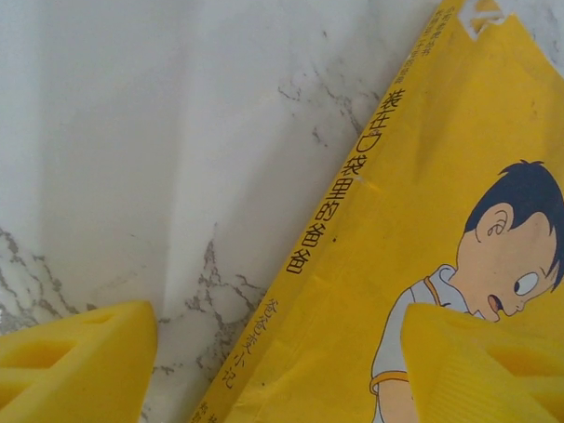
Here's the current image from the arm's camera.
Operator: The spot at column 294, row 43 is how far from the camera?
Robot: It's roughly 0.095 m from the lens.
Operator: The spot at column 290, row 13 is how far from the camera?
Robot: It's roughly 0.093 m from the lens.
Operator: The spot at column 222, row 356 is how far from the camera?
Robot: It's roughly 0.099 m from the lens.
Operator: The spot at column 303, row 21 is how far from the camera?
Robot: It's roughly 0.095 m from the lens.
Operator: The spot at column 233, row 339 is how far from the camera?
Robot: It's roughly 0.099 m from the lens.
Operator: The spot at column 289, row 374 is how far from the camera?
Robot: It's roughly 0.091 m from the lens.
